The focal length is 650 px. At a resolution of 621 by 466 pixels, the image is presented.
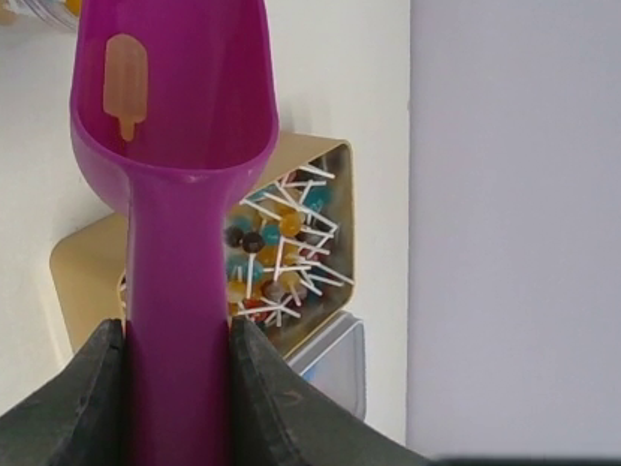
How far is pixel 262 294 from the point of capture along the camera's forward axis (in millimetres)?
416

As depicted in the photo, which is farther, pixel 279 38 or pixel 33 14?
pixel 279 38

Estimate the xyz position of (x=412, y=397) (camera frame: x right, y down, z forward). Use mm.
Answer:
(104, 176, 716)

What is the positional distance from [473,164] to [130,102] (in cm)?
42.1

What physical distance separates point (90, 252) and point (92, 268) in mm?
11

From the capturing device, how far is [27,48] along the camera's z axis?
0.261 metres

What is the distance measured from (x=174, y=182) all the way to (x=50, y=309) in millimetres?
183

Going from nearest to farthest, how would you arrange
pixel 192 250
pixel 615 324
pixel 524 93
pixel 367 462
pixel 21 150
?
1. pixel 367 462
2. pixel 192 250
3. pixel 21 150
4. pixel 524 93
5. pixel 615 324

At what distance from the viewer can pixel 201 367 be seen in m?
0.123

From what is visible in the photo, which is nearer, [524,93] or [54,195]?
[54,195]

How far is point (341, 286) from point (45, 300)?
21.1 cm

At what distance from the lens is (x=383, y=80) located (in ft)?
1.716

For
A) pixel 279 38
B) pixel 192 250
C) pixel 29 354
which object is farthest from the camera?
pixel 279 38

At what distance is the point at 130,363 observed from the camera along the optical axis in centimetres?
12.2

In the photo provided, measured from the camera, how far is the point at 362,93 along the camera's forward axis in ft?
1.646

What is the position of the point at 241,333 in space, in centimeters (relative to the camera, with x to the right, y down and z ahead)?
(-1.4, 2.0, 12.9)

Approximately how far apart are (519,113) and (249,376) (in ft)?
1.541

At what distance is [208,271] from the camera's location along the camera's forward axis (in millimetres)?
137

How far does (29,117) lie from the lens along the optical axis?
0.879ft

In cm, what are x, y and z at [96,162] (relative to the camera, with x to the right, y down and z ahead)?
(-5.3, -1.8, 15.5)

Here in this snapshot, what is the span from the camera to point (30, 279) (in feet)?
0.935

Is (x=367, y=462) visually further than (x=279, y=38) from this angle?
No

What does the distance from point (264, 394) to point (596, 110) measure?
0.468 m
